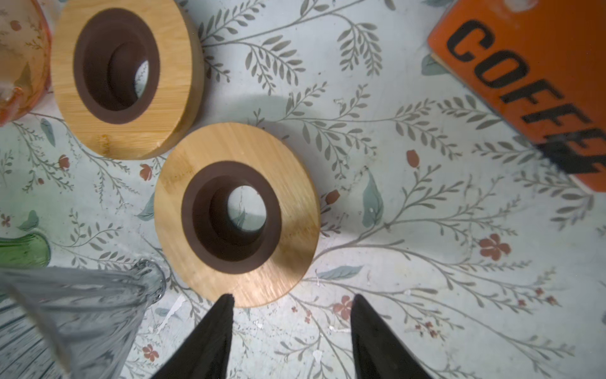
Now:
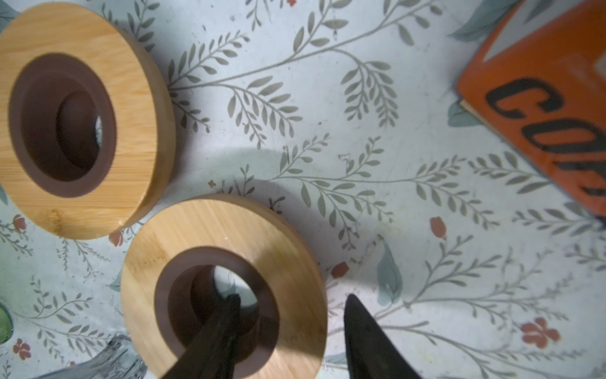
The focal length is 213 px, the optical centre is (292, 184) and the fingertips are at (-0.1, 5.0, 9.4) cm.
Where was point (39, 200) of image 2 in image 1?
[93, 127]
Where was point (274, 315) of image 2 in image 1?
[277, 215]
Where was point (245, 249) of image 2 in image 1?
[257, 163]
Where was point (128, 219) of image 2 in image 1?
[164, 141]
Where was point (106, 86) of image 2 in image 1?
[154, 34]
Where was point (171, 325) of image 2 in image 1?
[194, 228]
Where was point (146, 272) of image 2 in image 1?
[176, 185]
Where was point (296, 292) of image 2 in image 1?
[296, 197]
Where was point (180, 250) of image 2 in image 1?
[205, 164]
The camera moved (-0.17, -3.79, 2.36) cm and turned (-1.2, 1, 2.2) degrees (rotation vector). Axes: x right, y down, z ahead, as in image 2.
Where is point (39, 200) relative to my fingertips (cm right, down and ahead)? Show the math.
In image 1: (93, 127)
Lens distortion: small, but non-square pixels can throw off triangulation
Estimated depth ≈ 10.4 cm
Right of the camera = (x - centre x) · depth / focal length = (39 - 292) · 10.4 / 213 = -12.4 cm
Down from the camera = (y - centre y) · depth / focal length = (200 - 184) · 10.4 / 213 = 0.8 cm
Offset = (right, down, depth) - fingertips = (-12.4, 0.8, 10.4) - (-0.1, 5.0, 9.4) = (-12.3, -4.2, 1.0) cm
If I closed now, would that point be between the fingertips? no
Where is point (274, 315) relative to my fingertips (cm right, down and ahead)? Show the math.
In image 1: (277, 215)
Lens distortion: small
With the camera's turn undone = (277, 215) rotated by (1.2, -1, -2.2) degrees = (274, 211)
Shift in y = 211 - 315 = -104 px
Pixels from centre = 211 - 184 = 27 px
Depth = (focal length · move down - pixels from centre · move ahead) / shift = (213 · (-3.79) - 27 · 2.36) / (-104) = (-807.27 - 63.72) / (-104) = -870.99 / (-104) = 8.4 cm
Right of the camera ≈ -0.7 cm
Down from the camera ≈ 4.8 cm
Offset = (right, down, depth) - fingertips = (-0.7, 4.8, 8.4) - (-0.1, 5.0, 9.4) = (-0.6, -0.2, -1.0) cm
If I closed now, would that point be between the fingertips? yes
